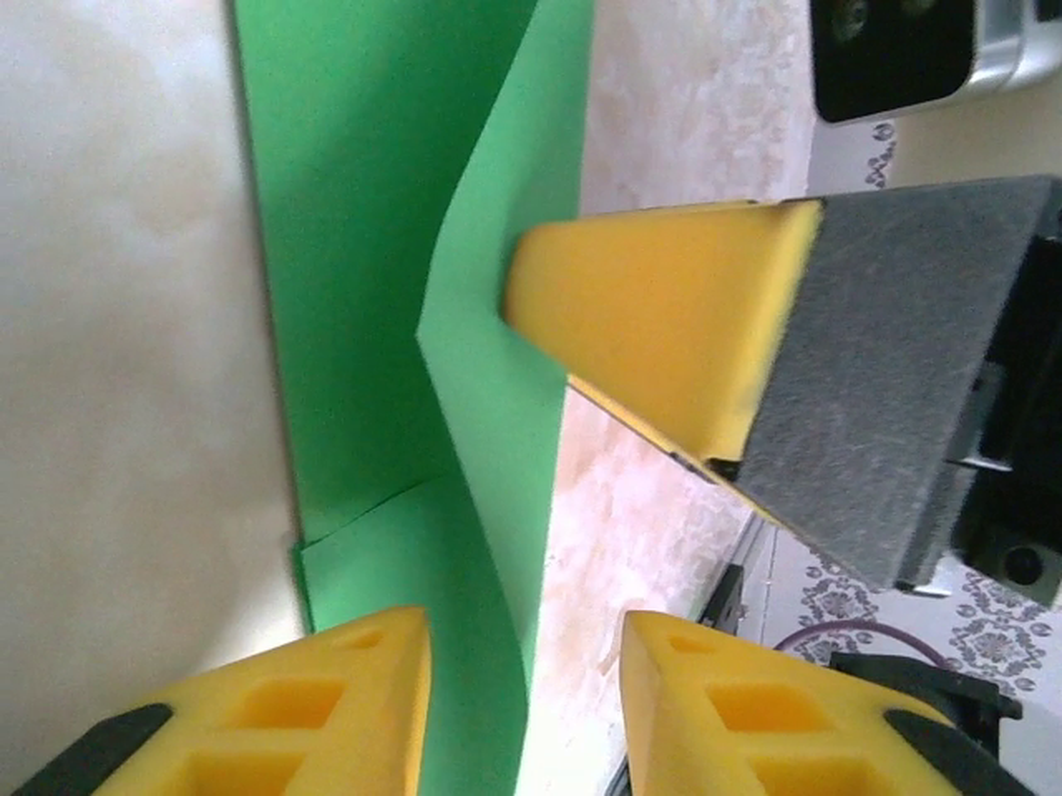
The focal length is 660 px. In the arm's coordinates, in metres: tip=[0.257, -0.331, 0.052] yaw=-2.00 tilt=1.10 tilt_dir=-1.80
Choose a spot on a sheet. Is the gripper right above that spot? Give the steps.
Sheet: at (365, 249)
Going straight down, the gripper lands at: (339, 579)
Offset right in the picture ~ 0.010 m
Offset up in the picture ~ 0.054 m
Picture right, in the arm's axes = (cos(yaw), sin(yaw)) = (cos(-2.00), sin(-2.00)) = (-0.416, -0.909)
Picture up, in the arm's axes = (-sin(yaw), cos(yaw)) = (0.909, -0.416)
Move = offset right * picture right + offset up * picture up = 0.010 * (-0.416, -0.909) + 0.054 * (0.909, -0.416) = (0.045, -0.032) m
New position = tip + move = (0.257, -0.331) + (0.045, -0.032) = (0.302, -0.363) m
Distance to move = sqrt(0.045**2 + (-0.032)**2) = 0.055 m
Lined up (within 0.02 m)? 0.055 >= 0.02, so no
